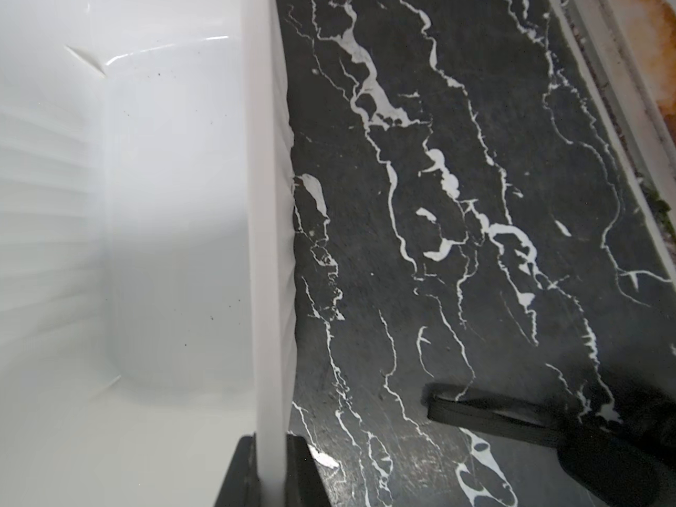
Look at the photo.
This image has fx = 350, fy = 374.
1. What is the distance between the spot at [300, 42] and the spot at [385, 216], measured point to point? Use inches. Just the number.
4.3
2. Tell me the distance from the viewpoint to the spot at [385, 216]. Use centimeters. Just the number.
21.5
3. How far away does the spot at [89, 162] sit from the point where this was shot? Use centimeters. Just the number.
19.9
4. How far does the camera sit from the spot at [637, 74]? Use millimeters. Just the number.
259
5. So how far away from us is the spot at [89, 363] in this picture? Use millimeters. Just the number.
196
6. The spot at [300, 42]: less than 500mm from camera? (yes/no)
yes
